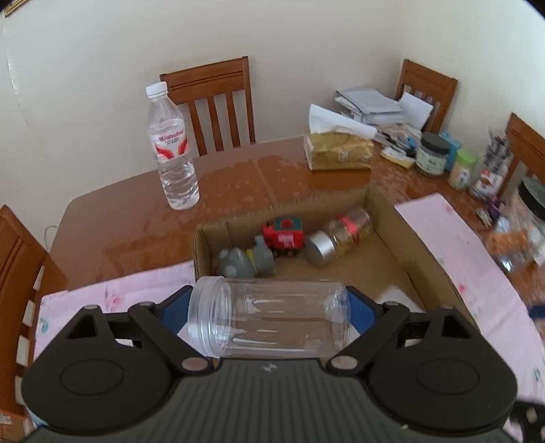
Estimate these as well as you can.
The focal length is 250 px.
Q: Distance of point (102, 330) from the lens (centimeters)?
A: About 6.8 cm
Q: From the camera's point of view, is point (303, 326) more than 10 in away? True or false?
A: False
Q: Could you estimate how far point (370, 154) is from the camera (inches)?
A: About 18.0 in
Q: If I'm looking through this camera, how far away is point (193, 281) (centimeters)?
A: About 32.1 cm
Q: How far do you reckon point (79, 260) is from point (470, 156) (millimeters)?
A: About 788 mm
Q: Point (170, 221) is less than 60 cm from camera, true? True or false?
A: True
